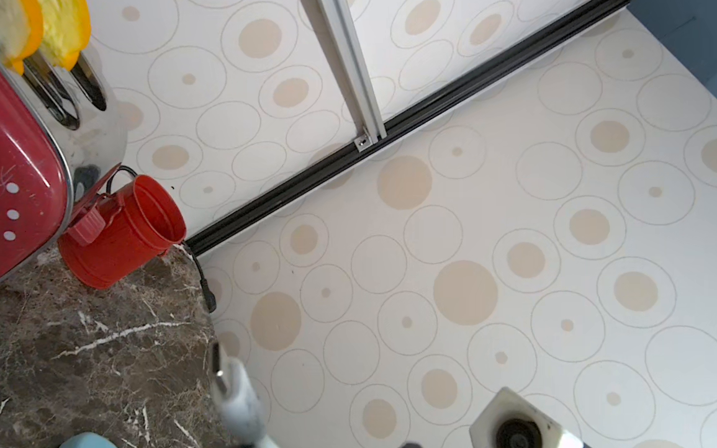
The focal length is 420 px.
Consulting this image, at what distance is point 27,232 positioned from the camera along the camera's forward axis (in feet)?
0.814

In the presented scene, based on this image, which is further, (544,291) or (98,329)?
(544,291)

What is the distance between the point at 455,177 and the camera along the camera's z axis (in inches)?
31.26

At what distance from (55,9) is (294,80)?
38.2 centimetres

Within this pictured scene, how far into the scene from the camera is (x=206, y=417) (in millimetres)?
591

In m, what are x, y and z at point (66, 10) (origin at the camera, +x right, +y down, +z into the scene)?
(-0.209, -0.143, 0.281)

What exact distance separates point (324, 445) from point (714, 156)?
774 millimetres

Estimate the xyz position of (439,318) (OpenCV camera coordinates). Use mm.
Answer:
(135, 153, 734)

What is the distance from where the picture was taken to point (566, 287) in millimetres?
705

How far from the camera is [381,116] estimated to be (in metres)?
0.749

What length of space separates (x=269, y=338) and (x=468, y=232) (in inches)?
16.29

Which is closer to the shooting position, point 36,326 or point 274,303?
point 36,326

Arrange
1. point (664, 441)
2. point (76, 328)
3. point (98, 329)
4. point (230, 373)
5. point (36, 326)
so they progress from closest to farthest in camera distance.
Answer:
1. point (230, 373)
2. point (36, 326)
3. point (76, 328)
4. point (98, 329)
5. point (664, 441)

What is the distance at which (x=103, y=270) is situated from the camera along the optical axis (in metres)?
0.481

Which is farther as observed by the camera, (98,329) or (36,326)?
(98,329)

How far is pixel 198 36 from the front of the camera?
515 millimetres

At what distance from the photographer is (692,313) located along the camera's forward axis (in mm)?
660

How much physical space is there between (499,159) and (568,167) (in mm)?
113

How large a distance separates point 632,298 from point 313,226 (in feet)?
1.780

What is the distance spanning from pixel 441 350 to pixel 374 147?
14.70 inches

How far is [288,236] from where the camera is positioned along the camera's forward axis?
83.8cm

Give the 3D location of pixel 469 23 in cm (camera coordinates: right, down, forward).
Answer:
(17.7, -30.6, 70.6)

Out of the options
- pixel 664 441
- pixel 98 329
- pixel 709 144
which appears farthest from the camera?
pixel 709 144
